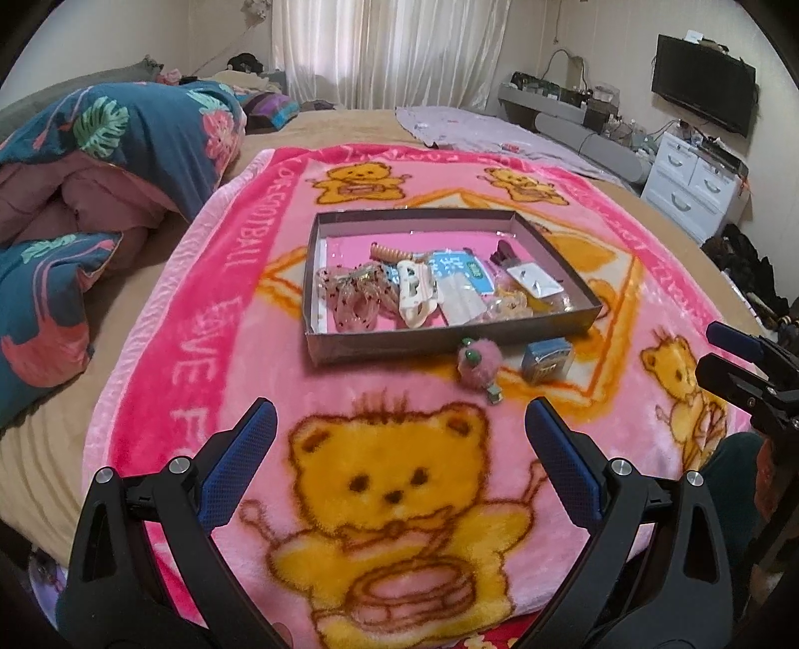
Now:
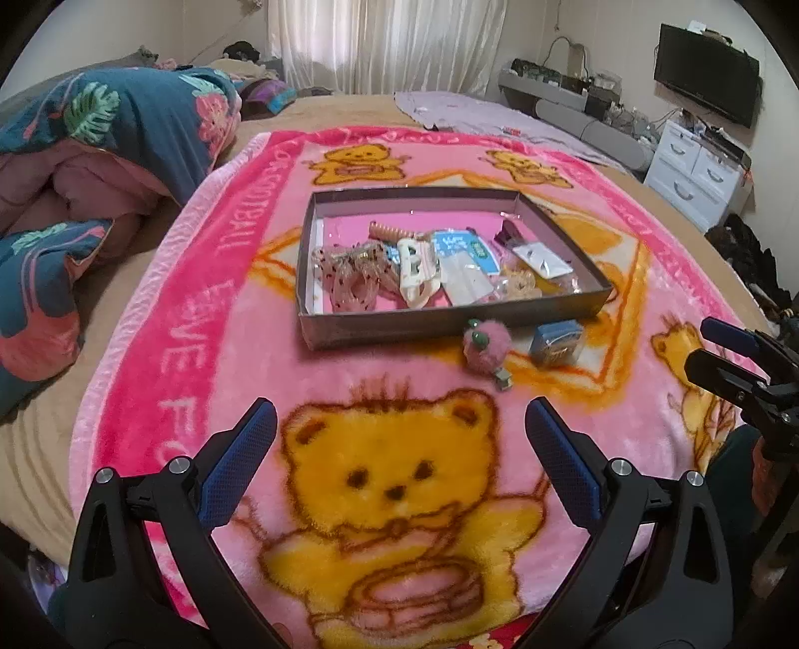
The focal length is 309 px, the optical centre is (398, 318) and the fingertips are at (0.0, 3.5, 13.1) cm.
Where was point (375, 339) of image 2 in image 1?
[376, 356]
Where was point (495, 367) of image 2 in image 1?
[487, 382]
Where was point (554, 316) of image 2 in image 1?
[545, 333]
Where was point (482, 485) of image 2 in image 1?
[473, 490]
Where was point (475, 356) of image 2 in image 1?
[468, 372]
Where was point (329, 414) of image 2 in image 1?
[333, 425]
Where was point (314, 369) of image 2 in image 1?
[319, 384]
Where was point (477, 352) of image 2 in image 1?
[470, 368]
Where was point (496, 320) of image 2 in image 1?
[488, 339]
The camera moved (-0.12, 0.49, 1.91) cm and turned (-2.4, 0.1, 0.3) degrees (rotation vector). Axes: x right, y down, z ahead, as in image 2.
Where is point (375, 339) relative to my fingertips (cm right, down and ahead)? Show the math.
Same point in image 1: (376, 356)
Lens distortion: small
Without the rotation = (376, 356) rotated by (2.4, -0.1, -0.3) degrees = (376, 343)
Shift in y = 343 - 339 = 4 px, too small to triangulate
Depth by eye ≈ 24.1 cm
Right of the camera = (x - centre x) × depth / focal length = (375 - 398) × 24.1 / 309 = -1.8 cm
Down from the camera = (y - centre y) × depth / focal length = (339 - 318) × 24.1 / 309 = 1.6 cm
Offset = (right, down, depth) - fingertips = (-1.8, 1.6, 24.1) - (0.0, 3.5, 13.1) = (-1.8, -1.9, 11.0) cm
Between the fingers? no
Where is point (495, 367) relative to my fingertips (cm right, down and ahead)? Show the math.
Same point in image 1: (487, 382)
Lens distortion: small
Without the rotation = (487, 382) rotated by (2.4, -0.1, -0.3) degrees = (486, 368)
Shift in x = 486 - 495 = -9 px, too small to triangulate
Depth by eye ≈ 21.8 cm
Right of the camera ≈ 7.2 cm
Down from the camera ≈ 3.6 cm
Offset = (right, down, depth) - fingertips = (7.2, 3.6, 21.8) - (0.0, 3.5, 13.1) = (7.2, 0.1, 8.7) cm
Between the fingers? no
